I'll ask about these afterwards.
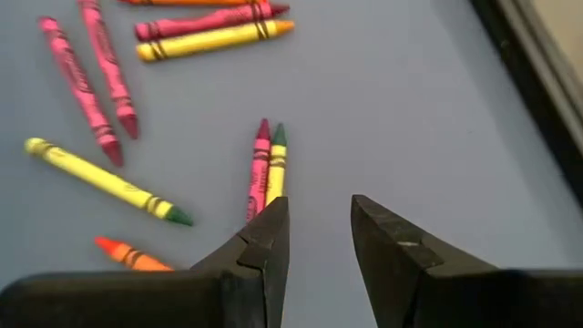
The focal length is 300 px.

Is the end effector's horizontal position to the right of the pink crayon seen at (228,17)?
yes
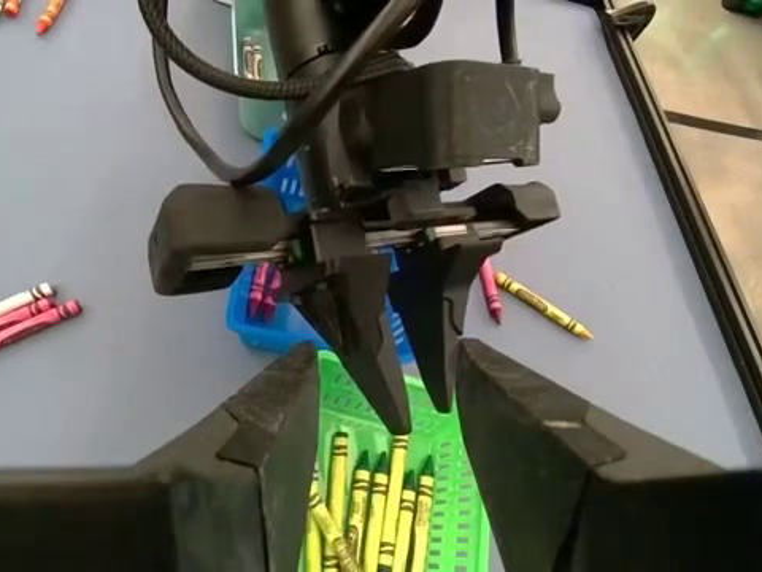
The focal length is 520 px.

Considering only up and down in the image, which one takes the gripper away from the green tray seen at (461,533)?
up
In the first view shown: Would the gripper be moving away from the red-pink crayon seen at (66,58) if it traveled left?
no
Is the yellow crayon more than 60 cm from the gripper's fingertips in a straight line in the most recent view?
no
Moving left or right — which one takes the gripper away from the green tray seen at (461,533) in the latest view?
left
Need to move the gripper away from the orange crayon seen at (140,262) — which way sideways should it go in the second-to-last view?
right
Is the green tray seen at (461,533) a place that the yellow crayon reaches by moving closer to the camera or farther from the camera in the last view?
closer
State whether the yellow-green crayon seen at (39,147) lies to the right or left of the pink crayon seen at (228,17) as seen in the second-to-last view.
left
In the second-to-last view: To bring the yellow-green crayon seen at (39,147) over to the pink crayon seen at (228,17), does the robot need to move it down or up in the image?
up
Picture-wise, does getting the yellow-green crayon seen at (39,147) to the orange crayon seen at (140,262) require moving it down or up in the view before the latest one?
down
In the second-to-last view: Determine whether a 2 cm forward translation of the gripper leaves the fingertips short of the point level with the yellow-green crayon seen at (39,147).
yes
